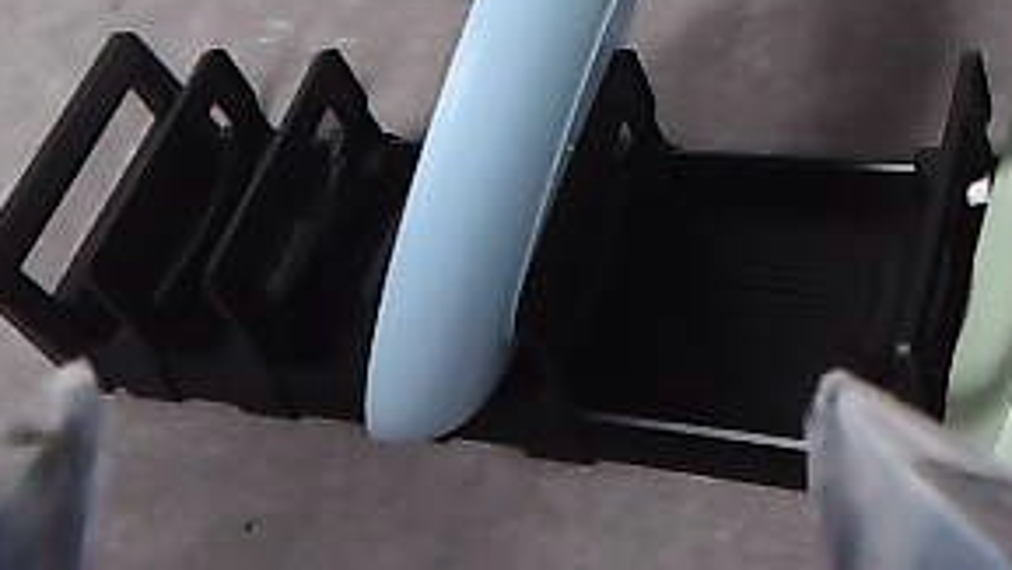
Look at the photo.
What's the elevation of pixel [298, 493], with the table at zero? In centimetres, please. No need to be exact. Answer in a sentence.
It's 0 cm up.
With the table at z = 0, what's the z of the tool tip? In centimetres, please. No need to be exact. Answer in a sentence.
The drop is 31 cm.
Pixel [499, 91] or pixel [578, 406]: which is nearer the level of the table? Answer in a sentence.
Pixel [578, 406] is lower.
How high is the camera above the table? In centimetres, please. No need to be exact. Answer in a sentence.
The camera is at 42 cm.
